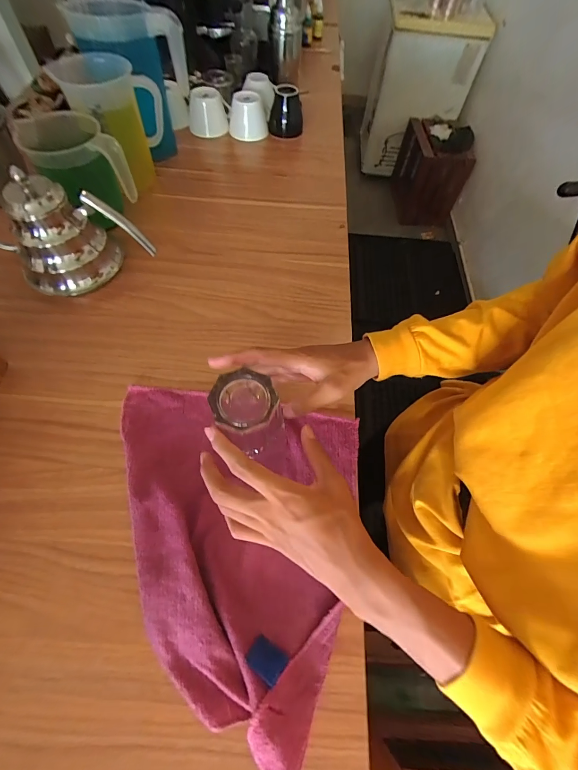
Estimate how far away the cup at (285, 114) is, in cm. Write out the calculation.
Edges: (285, 83), (285, 139)
Physical span ≈ 12.7 cm
Apparent span = 139 - 83 = 56 px
Focal length ≈ 330 px
Depth = focal length · physical span / apparent span = 330 · 12.7 / 56 = 74.8 cm
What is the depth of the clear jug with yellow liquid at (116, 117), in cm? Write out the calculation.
Edges: (48, 63), (148, 186)
Physical span ≈ 28.5 cm
Apparent span = √((148 - 48)² + (186 - 63)²) = 159 px
Depth = focal length · physical span / apparent span = 330 · 28.5 / 159 = 59.2 cm
